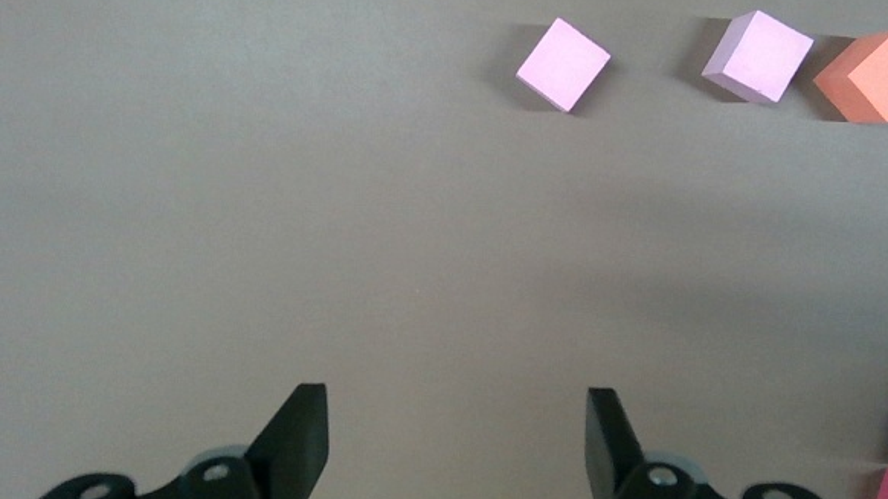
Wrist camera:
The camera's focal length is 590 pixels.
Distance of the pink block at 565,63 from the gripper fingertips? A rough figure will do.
0.43 m

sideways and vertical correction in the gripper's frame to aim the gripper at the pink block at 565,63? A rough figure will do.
right by 0.08 m; up by 0.16 m

